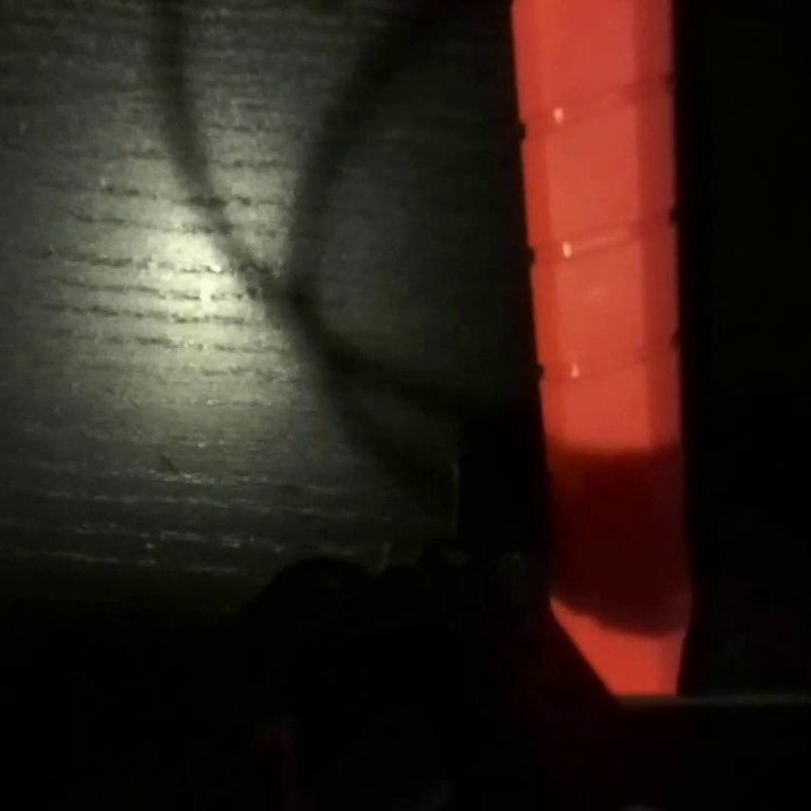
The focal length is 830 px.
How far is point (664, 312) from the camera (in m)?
0.132
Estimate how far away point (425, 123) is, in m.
0.151
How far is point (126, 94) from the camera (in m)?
0.156
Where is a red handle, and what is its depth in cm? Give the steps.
Pixel: (609, 292)
Opposite edges: (535, 349), (678, 345)
Size in pixels = √((678 - 535)² + (349 - 345)²) = 143 px
Physical size ≈ 2.3 cm
Depth = focal length · physical size / size in pixels = 830 · 2.3 / 143 = 13.3 cm
